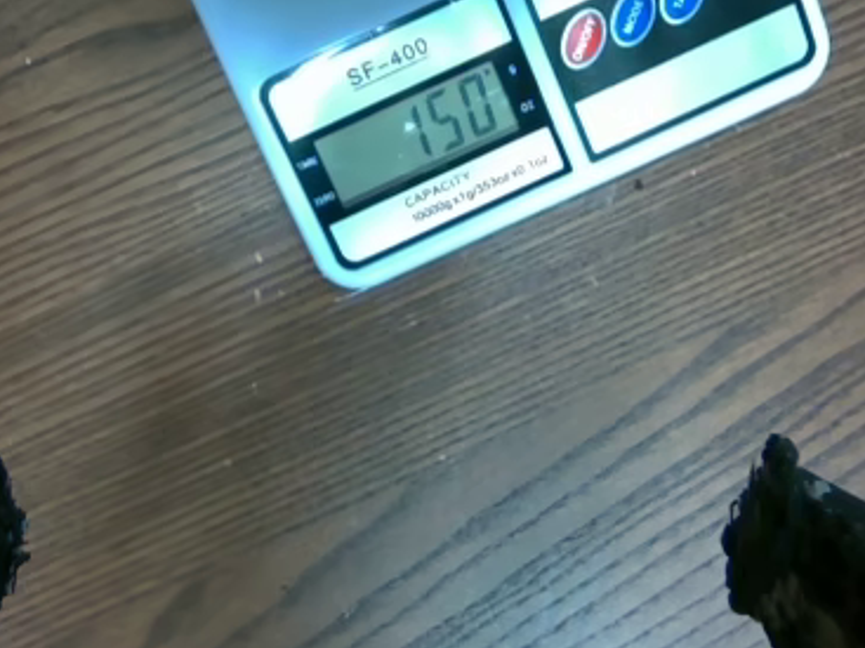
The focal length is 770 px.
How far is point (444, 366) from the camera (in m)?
0.226
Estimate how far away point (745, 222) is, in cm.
22.4
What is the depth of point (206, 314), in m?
0.225
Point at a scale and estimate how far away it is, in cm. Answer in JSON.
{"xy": [479, 57], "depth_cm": 20.3}
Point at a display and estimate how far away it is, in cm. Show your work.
Location: (453, 116)
Opposite edges: (327, 172), (505, 94)
Size in pixels = sqrt((505 - 327)**2 + (172 - 94)**2) = 194 px
True size ~ 5.2 cm
Depth = focal length * true size / size in pixels = 770 * 5.2 / 194 = 20.6 cm
